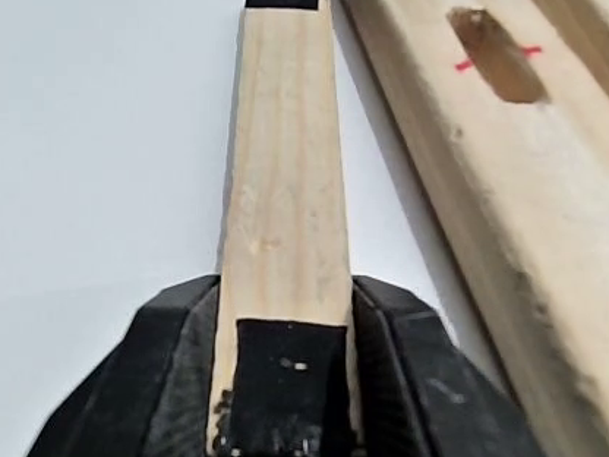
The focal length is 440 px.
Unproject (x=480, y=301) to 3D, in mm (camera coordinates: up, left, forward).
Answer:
(-17, -40, 101)

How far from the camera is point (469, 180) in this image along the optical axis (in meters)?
0.10

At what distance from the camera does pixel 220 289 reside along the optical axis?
3.62 inches

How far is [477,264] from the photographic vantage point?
0.333ft

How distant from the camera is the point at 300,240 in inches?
3.96

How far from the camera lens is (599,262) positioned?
3.52 inches

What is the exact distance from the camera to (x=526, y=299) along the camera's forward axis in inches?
3.40

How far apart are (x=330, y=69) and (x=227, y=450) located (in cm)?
10.4

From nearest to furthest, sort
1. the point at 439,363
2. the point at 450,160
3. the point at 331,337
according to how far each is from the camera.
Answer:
the point at 439,363, the point at 331,337, the point at 450,160

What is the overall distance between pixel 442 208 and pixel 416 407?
0.07 metres

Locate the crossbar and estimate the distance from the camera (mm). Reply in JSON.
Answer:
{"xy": [283, 161], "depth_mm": 113}

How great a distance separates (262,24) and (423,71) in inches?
2.05

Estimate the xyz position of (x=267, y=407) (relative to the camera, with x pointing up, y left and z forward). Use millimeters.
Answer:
(-33, 7, 78)

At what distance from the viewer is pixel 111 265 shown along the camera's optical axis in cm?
10.9

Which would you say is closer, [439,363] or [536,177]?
[439,363]

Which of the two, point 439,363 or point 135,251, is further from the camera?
point 135,251

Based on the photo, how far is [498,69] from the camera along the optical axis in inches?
5.39

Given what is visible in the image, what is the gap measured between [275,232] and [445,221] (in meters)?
0.04
